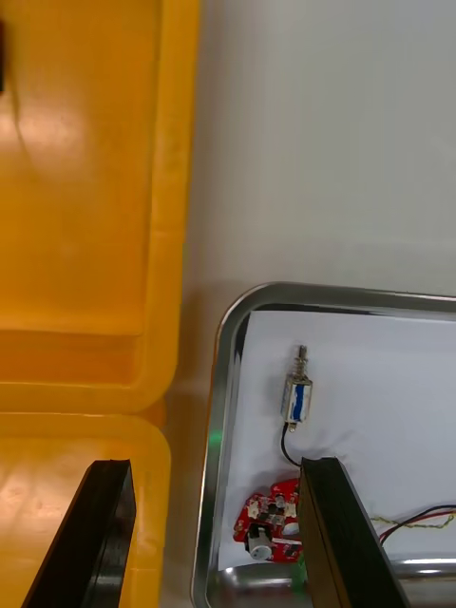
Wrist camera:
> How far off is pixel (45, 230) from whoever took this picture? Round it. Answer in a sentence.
From the viewpoint of this photo, pixel (45, 230) is 9 in away.
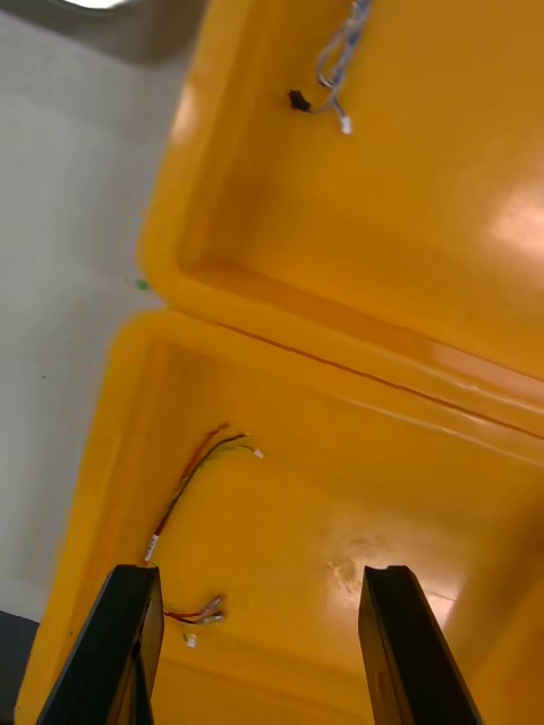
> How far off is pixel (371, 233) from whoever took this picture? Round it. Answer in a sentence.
From the viewpoint of this photo, pixel (371, 233) is 10 in away.
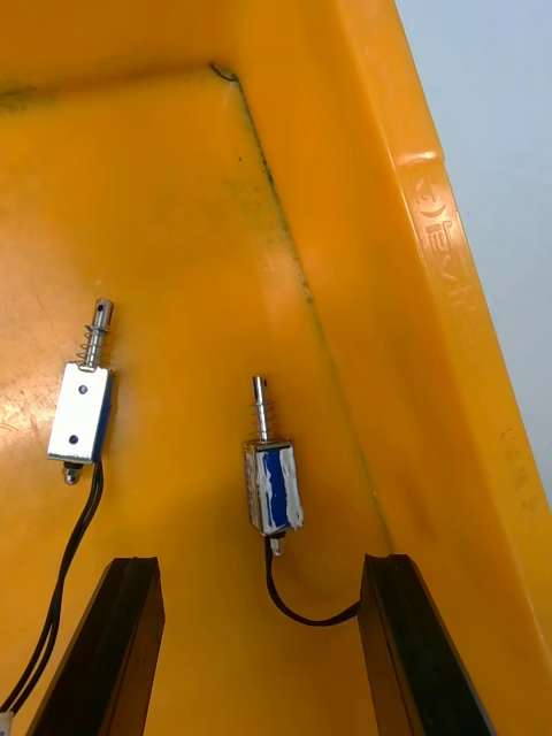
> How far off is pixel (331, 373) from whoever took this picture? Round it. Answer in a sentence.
From the viewpoint of this photo, pixel (331, 373) is 7 in away.
